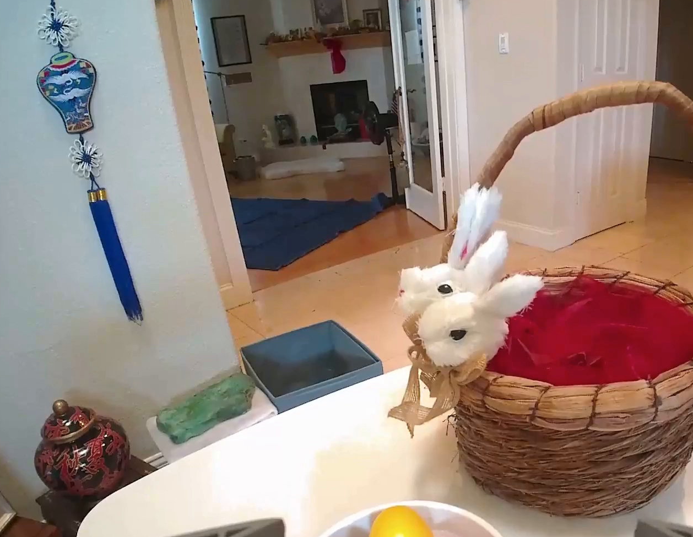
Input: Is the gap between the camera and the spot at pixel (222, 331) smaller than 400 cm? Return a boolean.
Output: true
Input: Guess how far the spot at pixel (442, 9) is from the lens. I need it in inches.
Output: Estimated at 132.0 in.
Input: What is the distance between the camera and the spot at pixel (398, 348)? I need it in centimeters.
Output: Maybe 230.7 cm.
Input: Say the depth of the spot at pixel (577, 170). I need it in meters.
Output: 3.169 m or so.
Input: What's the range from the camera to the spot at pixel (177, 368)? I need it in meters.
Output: Roughly 1.578 m from the viewpoint.
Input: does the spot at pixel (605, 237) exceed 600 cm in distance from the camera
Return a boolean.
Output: false
